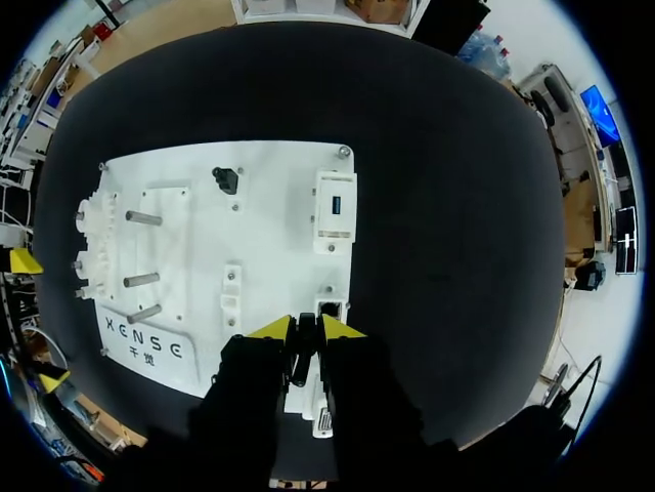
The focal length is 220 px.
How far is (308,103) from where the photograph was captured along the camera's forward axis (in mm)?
177

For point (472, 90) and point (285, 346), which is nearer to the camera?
point (285, 346)

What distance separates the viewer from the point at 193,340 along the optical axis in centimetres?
16.0

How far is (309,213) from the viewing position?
16.8cm

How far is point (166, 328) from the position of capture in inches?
6.26

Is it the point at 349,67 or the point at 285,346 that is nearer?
the point at 285,346

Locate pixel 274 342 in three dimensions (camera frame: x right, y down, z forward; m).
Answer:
(-0.017, 0.042, 0.081)

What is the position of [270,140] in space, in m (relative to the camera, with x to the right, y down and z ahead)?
(-0.040, -0.087, 0.174)

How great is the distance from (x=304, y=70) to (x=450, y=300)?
0.281m

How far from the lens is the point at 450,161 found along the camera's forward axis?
0.181 metres

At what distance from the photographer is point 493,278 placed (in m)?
0.181

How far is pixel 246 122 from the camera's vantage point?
0.572ft

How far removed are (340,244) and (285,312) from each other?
0.069 meters

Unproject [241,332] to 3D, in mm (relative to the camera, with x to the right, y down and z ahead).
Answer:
(-63, 77, 162)

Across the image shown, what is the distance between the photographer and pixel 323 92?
0.178m

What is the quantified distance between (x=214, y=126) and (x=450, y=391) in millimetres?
393

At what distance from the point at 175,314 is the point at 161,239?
0.224 ft

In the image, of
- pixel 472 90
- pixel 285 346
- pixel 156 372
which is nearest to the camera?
pixel 285 346

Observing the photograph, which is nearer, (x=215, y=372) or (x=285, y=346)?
(x=285, y=346)

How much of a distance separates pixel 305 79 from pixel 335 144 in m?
0.086

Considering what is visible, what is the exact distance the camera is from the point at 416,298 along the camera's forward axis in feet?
0.578

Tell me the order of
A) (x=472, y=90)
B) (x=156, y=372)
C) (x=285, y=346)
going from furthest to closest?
1. (x=472, y=90)
2. (x=156, y=372)
3. (x=285, y=346)

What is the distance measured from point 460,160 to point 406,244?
0.116 meters
